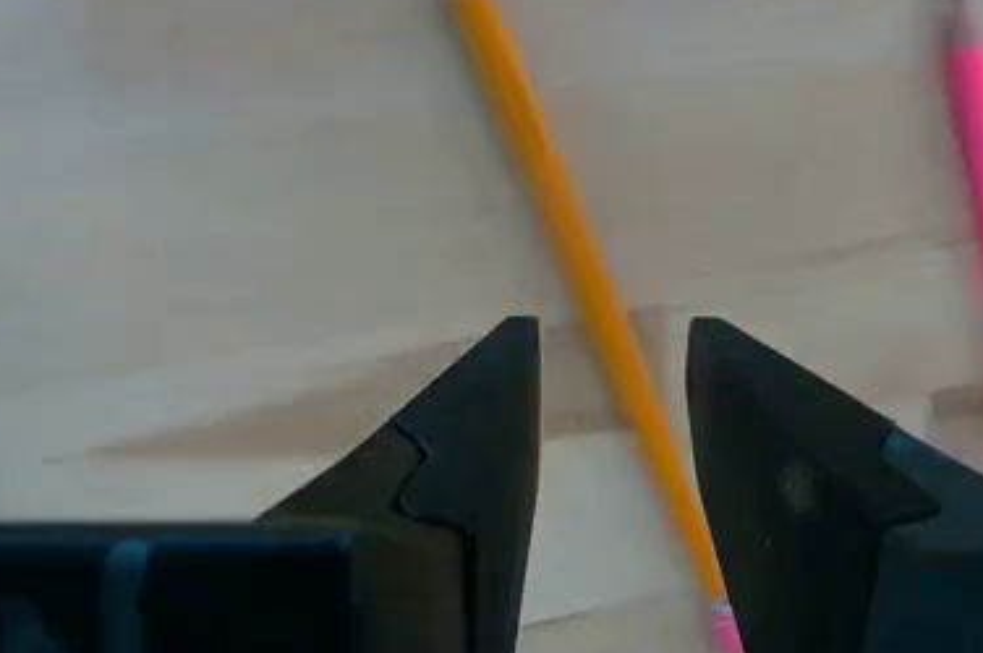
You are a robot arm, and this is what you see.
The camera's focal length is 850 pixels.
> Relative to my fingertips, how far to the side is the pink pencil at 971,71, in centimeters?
Laterally, the pink pencil at 971,71 lies away from the gripper tips by 8 centimeters right.
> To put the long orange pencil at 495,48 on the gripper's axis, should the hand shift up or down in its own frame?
For pointing at the long orange pencil at 495,48, the required vertical shift in the gripper frame is up.
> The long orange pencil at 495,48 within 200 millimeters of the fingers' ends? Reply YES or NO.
YES
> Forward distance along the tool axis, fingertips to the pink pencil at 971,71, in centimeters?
Along where the gripper points, the separation between its tips and the pink pencil at 971,71 is 8 centimeters.
